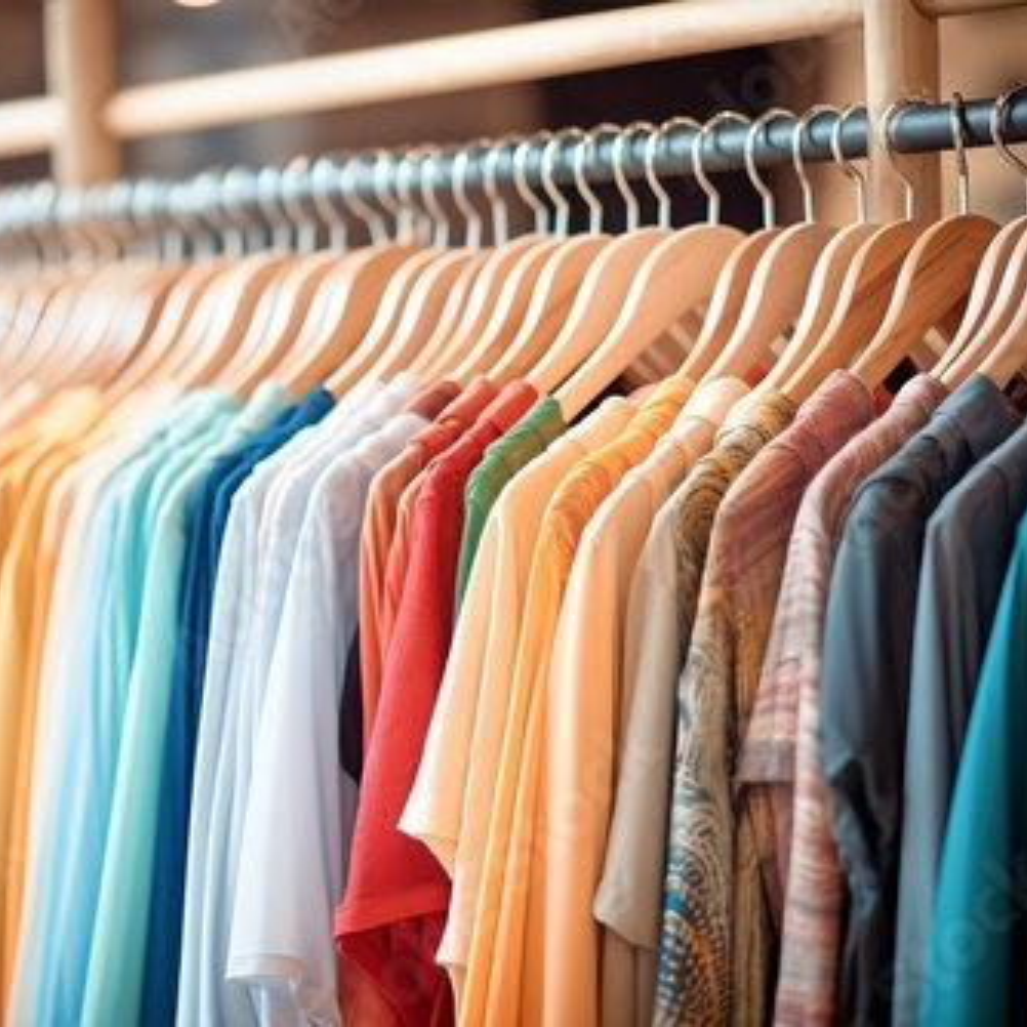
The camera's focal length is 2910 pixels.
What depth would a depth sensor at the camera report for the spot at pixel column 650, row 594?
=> 2.16 m
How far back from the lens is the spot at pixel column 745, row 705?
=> 2.13 m
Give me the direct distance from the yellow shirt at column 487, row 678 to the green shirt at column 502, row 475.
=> 0.17 m
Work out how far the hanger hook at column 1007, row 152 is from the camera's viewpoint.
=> 2.37 m
